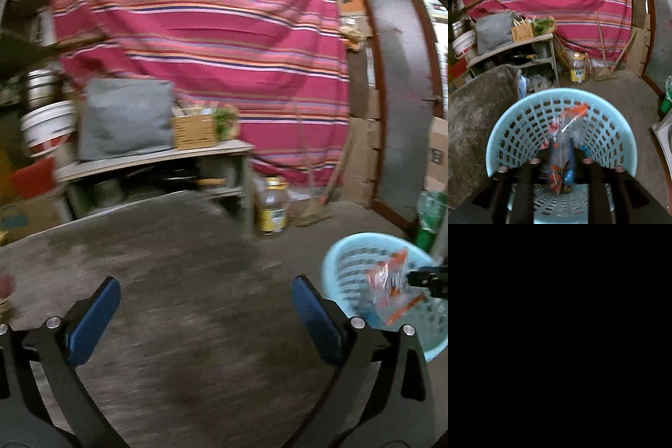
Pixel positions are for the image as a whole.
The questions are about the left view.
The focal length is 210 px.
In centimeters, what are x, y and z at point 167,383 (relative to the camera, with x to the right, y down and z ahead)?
(-4.7, 14.7, 14.9)

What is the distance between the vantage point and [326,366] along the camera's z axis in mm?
151

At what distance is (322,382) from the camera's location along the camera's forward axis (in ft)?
0.454

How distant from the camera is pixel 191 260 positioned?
0.302 m

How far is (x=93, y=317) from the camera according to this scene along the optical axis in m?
0.071

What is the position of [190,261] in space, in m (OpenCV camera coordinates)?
(-0.047, 0.054, 0.299)

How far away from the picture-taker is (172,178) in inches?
31.79

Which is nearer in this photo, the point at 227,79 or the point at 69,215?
the point at 69,215

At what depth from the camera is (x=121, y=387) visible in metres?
0.138

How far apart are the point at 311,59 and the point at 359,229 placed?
46.33 inches

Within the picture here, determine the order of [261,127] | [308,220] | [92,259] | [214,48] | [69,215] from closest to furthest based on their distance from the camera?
[92,259]
[69,215]
[214,48]
[261,127]
[308,220]

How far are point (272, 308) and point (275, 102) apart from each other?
1.245 metres

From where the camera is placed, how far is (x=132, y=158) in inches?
28.85

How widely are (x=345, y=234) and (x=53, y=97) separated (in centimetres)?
180.0

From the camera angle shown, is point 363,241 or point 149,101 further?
point 149,101

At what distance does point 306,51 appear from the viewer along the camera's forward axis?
96.6cm

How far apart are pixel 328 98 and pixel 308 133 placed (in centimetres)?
32.2
